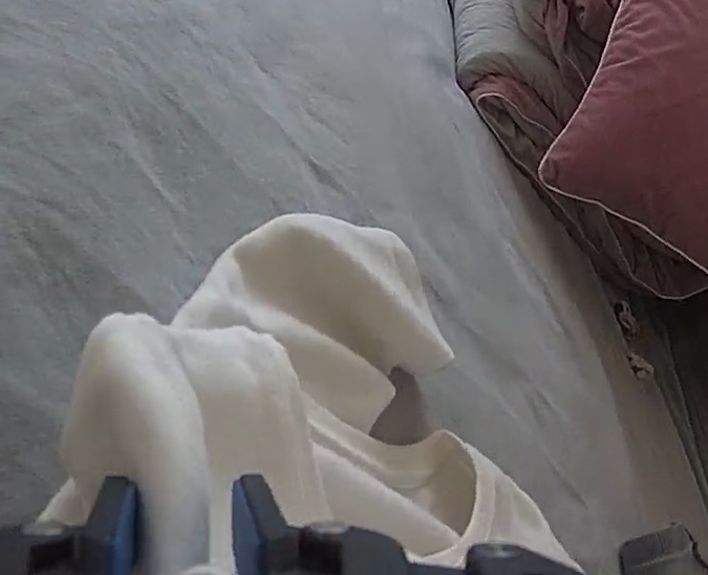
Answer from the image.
How much distance lies between the surface at [300, 25] and the surface at [559, 243], point to point? Answer in inches. Reply in plain English.
Straight line: 18.9 in.
How much distance lies between the surface at [575, 281] and the surface at [702, 68], point to point? Answer in inches. Reply in plain English.
Straight line: 10.8 in.
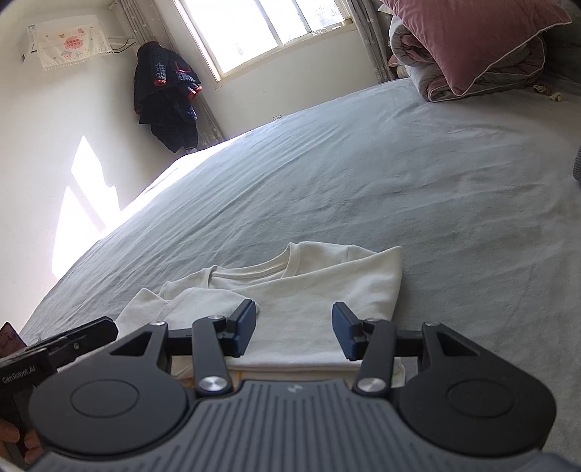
How much distance lies between the surface at [186, 195] and the surface at [486, 180], point to point? Answer in inches. Reply in plain English.
Straight line: 31.5 in.
How much distance lies between the surface at [313, 323] and the surface at [318, 211], point to point? Answer in inches. Reply in plain English.
Straight line: 8.1 in.
